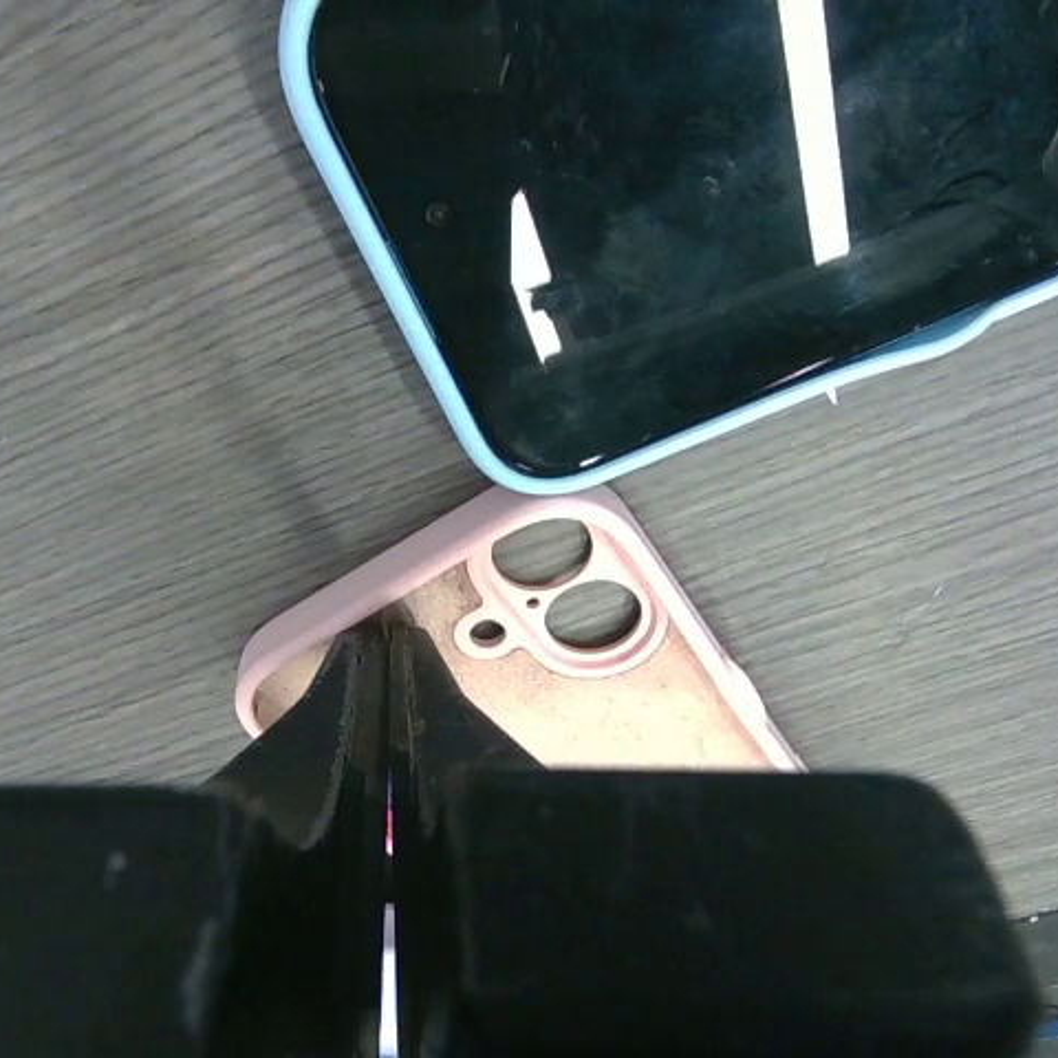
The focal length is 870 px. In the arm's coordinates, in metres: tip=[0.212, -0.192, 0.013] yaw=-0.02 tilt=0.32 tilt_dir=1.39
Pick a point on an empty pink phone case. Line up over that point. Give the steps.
Empty pink phone case: pixel (633, 695)
Spot straight below the gripper: (385, 626)
Error right in the image ~ 0.046 m
Error up in the image ~ -0.017 m
Image right, in the arm's axes = (cos(yaw), sin(yaw)) = (cos(-0.02), sin(-0.02)) = (1.000, -0.020)
Image up, in the arm's axes = (-sin(yaw), cos(yaw)) = (0.020, 1.000)
Move = error right * image right + error up * image up = 0.046 * (1.000, -0.020) + (-0.017) * (0.020, 1.000) = (0.046, -0.018) m
New position = tip + move = (0.212, -0.192) + (0.046, -0.018) = (0.258, -0.210) m
Distance to move = sqrt(0.046**2 + (-0.018)**2) = 0.049 m
Lined up to begin with (within 0.02 m)? 0.049 >= 0.02, so no
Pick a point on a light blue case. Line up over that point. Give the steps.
Light blue case: pixel (397, 298)
Spot straight below the gripper: (385, 626)
Error right in the image ~ 0.001 m
Error up in the image ~ 0.063 m
Image right, in the arm's axes = (cos(yaw), sin(yaw)) = (cos(-0.02), sin(-0.02)) = (1.000, -0.020)
Image up, in the arm's axes = (-sin(yaw), cos(yaw)) = (0.020, 1.000)
Move = error right * image right + error up * image up = 0.001 * (1.000, -0.020) + 0.063 * (0.020, 1.000) = (0.002, 0.063) m
New position = tip + move = (0.212, -0.192) + (0.002, 0.063) = (0.214, -0.129) m
Distance to move = sqrt(0.002**2 + 0.063**2) = 0.063 m
Lined up to begin with (within 0.02 m)? 0.063 >= 0.02, so no
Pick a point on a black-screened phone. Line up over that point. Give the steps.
Black-screened phone: pixel (691, 197)
Spot straight below the gripper: (385, 626)
Error right in the image ~ 0.036 m
Error up in the image ~ 0.075 m
Image right, in the arm's axes = (cos(yaw), sin(yaw)) = (cos(-0.02), sin(-0.02)) = (1.000, -0.020)
Image up, in the arm's axes = (-sin(yaw), cos(yaw)) = (0.020, 1.000)
Move = error right * image right + error up * image up = 0.036 * (1.000, -0.020) + 0.075 * (0.020, 1.000) = (0.037, 0.074) m
New position = tip + move = (0.212, -0.192) + (0.037, 0.074) = (0.249, -0.118) m
Distance to move = sqrt(0.037**2 + 0.074**2) = 0.083 m
Lined up to begin with (within 0.02 m)? 0.083 >= 0.02, so no
